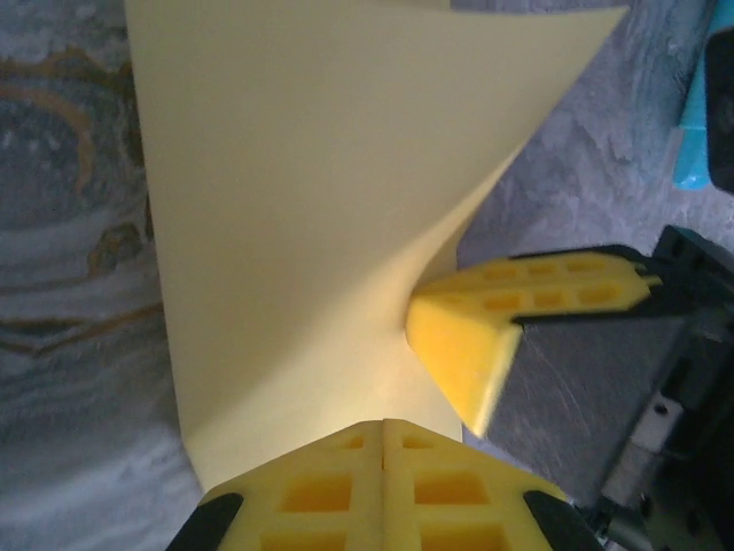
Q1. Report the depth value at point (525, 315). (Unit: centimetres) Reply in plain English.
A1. In this image, the depth of point (525, 315) is roughly 11.0 centimetres.

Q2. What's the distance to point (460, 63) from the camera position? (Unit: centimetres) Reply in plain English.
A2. From the lens, point (460, 63) is about 12.6 centimetres away.

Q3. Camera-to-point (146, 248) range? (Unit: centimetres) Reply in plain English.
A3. Seen from the camera, point (146, 248) lies at a depth of 8.2 centimetres.

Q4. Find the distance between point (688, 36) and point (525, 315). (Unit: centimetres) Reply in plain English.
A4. The vector from point (688, 36) to point (525, 315) has a length of 24.5 centimetres.

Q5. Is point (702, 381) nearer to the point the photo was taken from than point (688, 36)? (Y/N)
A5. Y

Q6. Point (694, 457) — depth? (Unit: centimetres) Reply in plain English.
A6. Along the camera's viewing axis, point (694, 457) is 11.0 centimetres out.

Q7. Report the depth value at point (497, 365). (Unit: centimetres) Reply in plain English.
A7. Point (497, 365) sits 10.9 centimetres from the camera.

